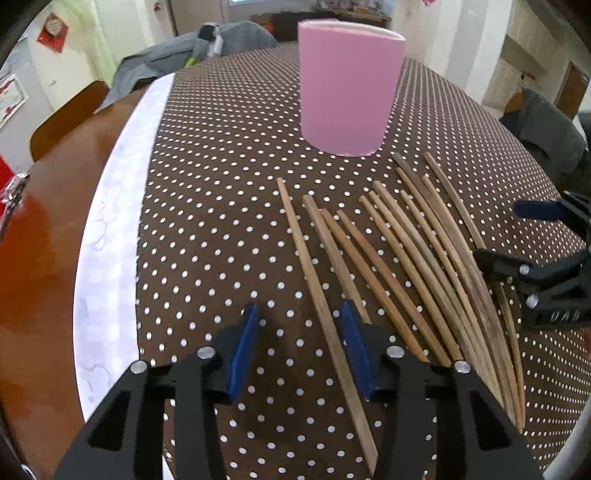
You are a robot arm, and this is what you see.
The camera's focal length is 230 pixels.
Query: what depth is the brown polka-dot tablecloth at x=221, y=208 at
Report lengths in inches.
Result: Approximately 6.2 in.
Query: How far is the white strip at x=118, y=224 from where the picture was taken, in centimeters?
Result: Approximately 15.4 cm.
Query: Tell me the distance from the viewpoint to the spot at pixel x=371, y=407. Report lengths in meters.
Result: Approximately 0.093 m.
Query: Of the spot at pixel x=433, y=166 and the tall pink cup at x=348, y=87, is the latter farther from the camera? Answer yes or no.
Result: No.
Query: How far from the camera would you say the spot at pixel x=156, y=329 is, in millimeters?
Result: Approximately 114 mm.
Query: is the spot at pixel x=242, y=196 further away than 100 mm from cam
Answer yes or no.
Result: Yes.
